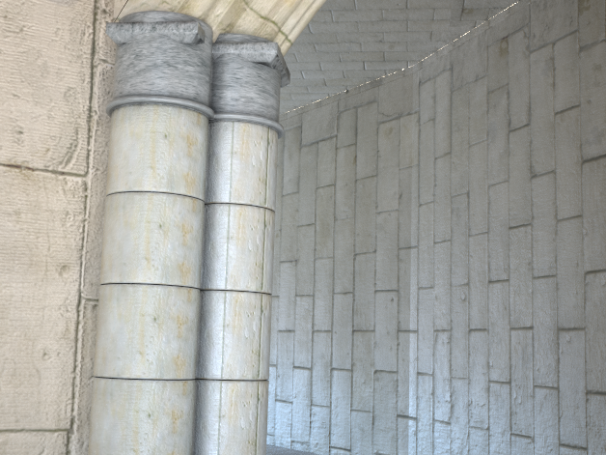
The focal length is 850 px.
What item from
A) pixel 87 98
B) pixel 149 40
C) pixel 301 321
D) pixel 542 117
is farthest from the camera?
pixel 301 321

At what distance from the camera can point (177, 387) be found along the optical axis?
2.12m

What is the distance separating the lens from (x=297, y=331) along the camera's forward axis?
8.23m

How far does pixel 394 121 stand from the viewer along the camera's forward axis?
7.39m

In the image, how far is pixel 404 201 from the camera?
716 centimetres

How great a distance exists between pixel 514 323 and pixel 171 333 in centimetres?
392

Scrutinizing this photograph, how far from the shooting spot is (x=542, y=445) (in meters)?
5.26

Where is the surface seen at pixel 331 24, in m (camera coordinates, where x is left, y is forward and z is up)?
(-0.21, 6.41, 1.52)

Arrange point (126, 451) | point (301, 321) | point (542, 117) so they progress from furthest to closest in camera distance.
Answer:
1. point (301, 321)
2. point (542, 117)
3. point (126, 451)

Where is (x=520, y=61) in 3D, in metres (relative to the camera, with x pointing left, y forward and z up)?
(-1.48, 5.81, 1.13)

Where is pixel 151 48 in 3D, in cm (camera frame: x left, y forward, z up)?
(39, 220, 46)

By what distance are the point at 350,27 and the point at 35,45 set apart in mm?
4413

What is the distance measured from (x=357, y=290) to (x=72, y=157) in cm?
538

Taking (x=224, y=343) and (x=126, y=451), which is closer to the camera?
(x=126, y=451)

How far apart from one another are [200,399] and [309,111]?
255 inches

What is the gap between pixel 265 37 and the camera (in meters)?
2.40

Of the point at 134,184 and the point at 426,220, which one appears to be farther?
the point at 426,220

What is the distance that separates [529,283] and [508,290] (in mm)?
236

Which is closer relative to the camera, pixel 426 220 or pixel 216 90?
pixel 216 90

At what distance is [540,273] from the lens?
5.42 metres

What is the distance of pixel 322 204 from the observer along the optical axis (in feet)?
26.6

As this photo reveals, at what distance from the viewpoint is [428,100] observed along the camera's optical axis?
6958 mm

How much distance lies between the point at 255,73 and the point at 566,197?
338 centimetres
